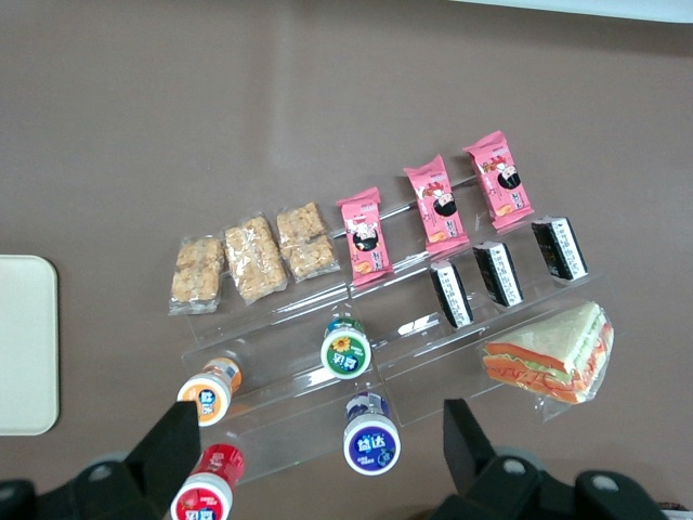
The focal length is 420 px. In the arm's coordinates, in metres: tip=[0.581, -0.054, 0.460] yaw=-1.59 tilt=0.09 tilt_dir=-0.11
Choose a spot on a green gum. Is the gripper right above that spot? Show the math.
Green gum: at (347, 349)
Where the gripper would land: (344, 285)
Error right in the picture: about 0.004 m
Error up in the picture: about -0.056 m
Picture right, in the arm's axes = (cos(yaw), sin(yaw)) = (cos(-1.59), sin(-1.59)) = (-0.019, -1.000)
Picture up, in the arm's axes = (-sin(yaw), cos(yaw)) = (1.000, -0.019)
Move = error right * picture right + error up * picture up = 0.004 * (-0.019, -1.000) + (-0.056) * (1.000, -0.019) = (-0.056, -0.003) m
New position = tip + move = (0.581, -0.054) + (-0.056, -0.003) = (0.525, -0.057) m
Length of the move = sqrt((-0.056)^2 + (-0.003)^2) = 0.056 m
Lined up (within 0.02 m)? 0.056 >= 0.02, so no
